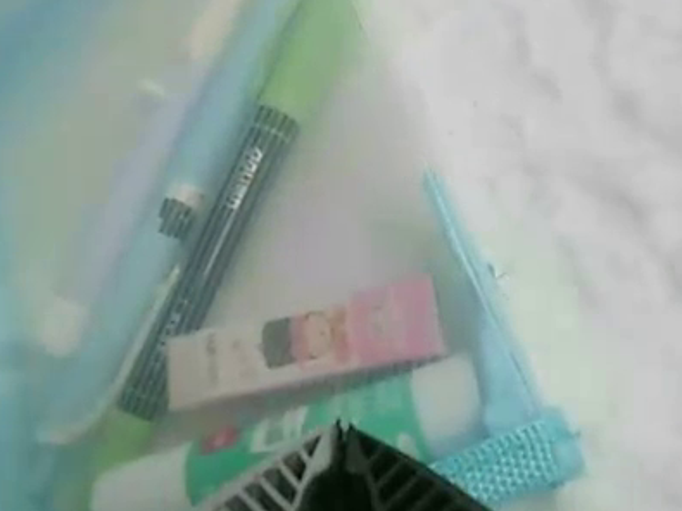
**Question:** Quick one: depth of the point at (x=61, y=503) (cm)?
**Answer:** about 16.0 centimeters

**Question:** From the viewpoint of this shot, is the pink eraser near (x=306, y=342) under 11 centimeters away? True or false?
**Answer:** false

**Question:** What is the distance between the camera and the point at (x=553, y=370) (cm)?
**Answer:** about 15.5 centimeters

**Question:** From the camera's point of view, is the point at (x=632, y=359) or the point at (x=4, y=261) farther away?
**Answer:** the point at (x=4, y=261)

